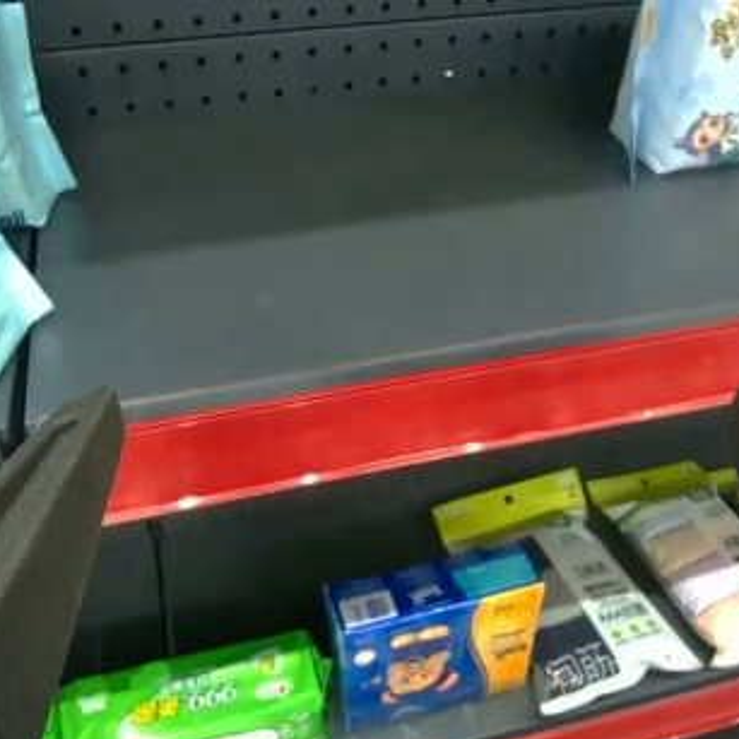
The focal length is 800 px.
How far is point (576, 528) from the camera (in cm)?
77.0
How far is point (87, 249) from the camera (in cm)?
42.1
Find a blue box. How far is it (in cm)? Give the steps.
Position in the image: (432, 622)
Edge pixels: (337, 659), (540, 609)
Size in the image = √((540 − 337)² + (659 − 609)²) = 209 px
Real size ≈ 15.9 cm
Distance = focal length × real size ÷ size in the image = 800 × 15.9 ÷ 209 = 60.9 cm
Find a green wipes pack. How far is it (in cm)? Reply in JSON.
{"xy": [169, 725], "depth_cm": 56.0}
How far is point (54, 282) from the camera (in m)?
0.397
